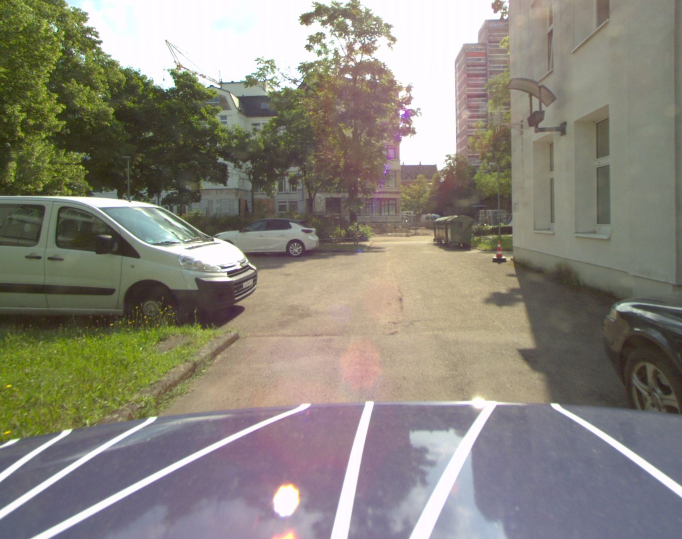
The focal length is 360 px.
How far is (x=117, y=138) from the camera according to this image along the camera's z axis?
17.8 metres

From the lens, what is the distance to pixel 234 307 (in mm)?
5670

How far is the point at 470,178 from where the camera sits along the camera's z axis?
58015 mm

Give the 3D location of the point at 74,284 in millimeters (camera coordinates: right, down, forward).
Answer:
(-3420, 151, 5060)

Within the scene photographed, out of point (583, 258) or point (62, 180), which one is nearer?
point (583, 258)

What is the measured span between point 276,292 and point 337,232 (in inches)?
586

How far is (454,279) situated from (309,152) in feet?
43.8

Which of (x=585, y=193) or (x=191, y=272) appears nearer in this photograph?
(x=191, y=272)

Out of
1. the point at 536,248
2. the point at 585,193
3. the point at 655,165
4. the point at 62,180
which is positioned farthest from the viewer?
the point at 62,180

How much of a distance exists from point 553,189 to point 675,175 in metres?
3.58

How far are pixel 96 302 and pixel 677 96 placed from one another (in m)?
8.03

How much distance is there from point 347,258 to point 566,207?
305 inches

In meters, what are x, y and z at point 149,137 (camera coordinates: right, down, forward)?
(-12.88, -9.04, 24.70)

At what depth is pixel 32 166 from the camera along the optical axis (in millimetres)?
11518

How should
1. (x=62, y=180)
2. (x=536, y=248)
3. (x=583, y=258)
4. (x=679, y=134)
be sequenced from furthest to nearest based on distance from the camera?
(x=62, y=180) > (x=536, y=248) > (x=583, y=258) > (x=679, y=134)

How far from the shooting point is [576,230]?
754 cm

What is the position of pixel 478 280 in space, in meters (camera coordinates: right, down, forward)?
(3.56, 0.27, 9.13)

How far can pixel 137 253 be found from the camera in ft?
16.8

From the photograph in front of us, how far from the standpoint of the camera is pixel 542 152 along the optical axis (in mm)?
8132

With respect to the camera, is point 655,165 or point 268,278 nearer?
point 655,165

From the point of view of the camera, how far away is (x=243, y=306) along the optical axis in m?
5.81

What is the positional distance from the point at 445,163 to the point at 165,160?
165 feet

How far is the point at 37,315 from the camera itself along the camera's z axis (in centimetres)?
519
